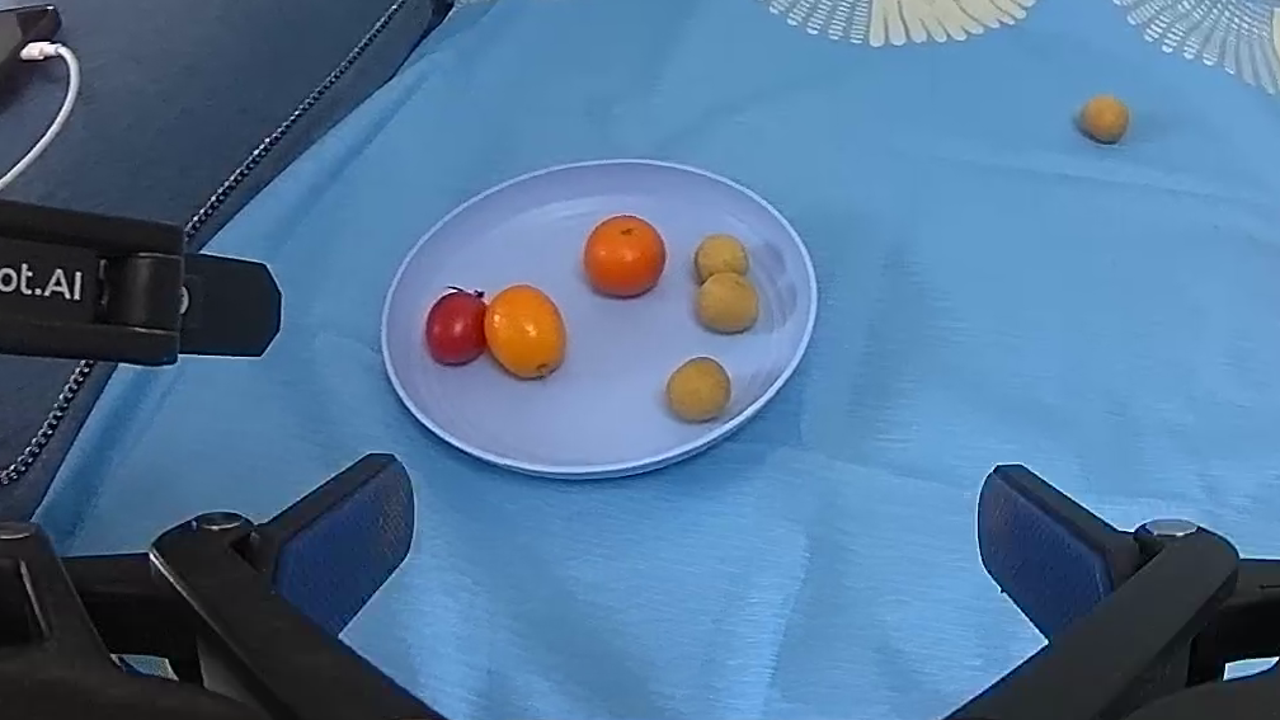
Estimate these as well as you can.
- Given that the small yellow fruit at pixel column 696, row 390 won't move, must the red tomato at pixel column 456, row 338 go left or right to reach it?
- right
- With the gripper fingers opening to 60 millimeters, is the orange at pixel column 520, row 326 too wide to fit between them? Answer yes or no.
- no
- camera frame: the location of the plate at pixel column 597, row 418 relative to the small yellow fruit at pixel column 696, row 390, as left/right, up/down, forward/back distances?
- 41 millimeters left, 14 millimeters down, 12 millimeters forward
